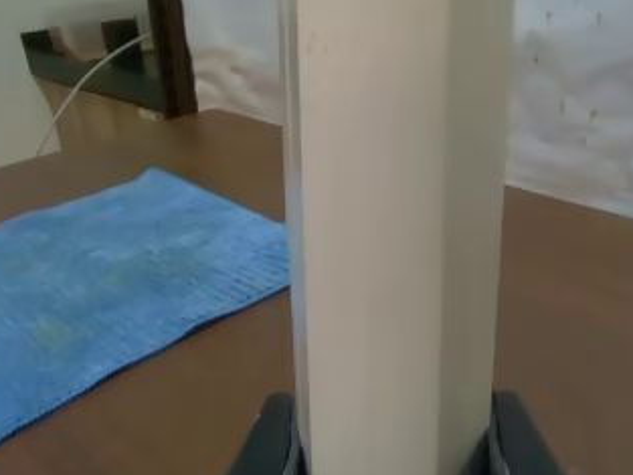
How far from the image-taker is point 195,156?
75.9 cm

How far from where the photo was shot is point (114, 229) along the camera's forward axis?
1.964 feet

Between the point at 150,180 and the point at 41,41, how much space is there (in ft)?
3.449

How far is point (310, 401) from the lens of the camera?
0.242 ft

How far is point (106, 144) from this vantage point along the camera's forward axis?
32.94 inches

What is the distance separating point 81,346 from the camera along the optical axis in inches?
17.20

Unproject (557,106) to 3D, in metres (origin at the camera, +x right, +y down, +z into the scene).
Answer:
(0.200, -0.109, 0.527)

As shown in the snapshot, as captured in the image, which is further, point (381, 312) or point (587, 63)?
point (587, 63)

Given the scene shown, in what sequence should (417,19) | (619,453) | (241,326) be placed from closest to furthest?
(417,19)
(619,453)
(241,326)

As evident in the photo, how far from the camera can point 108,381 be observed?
0.406 m

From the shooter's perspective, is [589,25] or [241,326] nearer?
[241,326]

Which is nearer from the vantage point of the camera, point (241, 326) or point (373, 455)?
point (373, 455)

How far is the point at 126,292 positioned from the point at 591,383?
12.66 inches

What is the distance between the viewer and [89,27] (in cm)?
153.2

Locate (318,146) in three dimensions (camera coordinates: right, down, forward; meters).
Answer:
(0.000, -0.009, 0.063)

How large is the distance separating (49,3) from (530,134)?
4.455ft

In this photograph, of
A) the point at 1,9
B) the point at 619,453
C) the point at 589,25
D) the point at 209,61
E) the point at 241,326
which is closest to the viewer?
the point at 619,453

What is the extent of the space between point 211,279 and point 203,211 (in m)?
0.128

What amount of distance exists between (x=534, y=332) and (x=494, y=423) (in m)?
0.333

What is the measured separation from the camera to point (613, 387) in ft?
1.113

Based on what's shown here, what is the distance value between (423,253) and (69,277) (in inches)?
19.77

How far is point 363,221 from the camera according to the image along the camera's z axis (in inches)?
2.52

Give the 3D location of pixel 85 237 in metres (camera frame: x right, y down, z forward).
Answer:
(-0.194, -0.001, 0.588)
